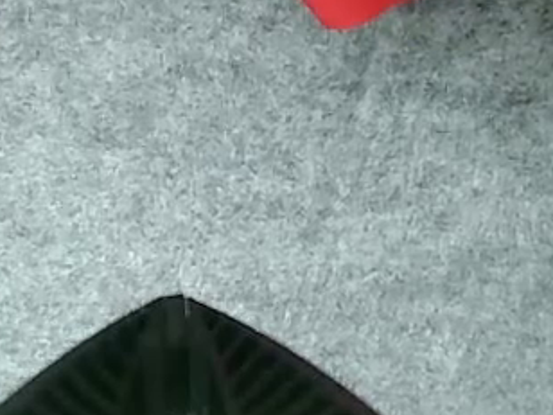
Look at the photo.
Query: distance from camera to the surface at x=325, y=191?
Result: It's roughly 8.9 in from the lens.
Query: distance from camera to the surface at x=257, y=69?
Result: It's roughly 8.6 in from the lens.
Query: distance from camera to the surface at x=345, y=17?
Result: It's roughly 7.9 in from the lens.
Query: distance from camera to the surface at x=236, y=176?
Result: It's roughly 8.9 in from the lens.
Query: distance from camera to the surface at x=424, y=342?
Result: It's roughly 9.4 in from the lens.
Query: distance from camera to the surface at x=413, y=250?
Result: It's roughly 9.1 in from the lens.
